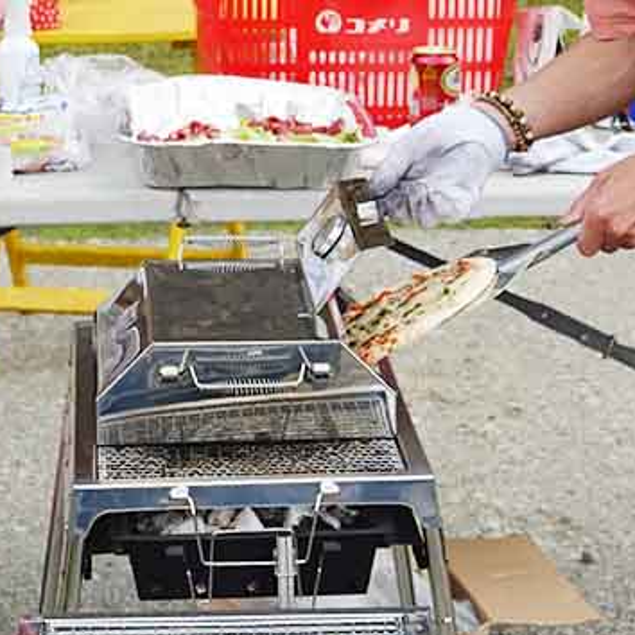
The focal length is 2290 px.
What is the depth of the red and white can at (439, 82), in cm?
481.6
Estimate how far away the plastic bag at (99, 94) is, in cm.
472.7
